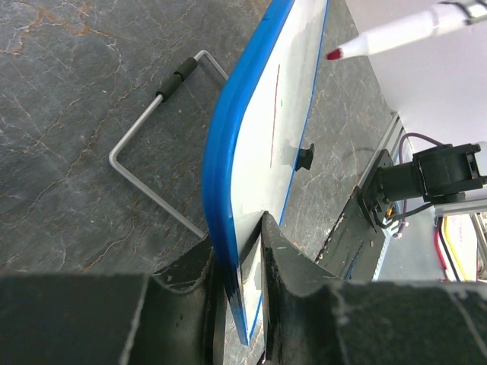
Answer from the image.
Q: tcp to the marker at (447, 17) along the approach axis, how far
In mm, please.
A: 20 millimeters
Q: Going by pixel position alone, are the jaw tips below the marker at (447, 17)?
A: yes
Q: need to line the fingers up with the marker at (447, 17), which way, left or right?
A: right
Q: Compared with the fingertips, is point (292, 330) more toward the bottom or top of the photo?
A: bottom
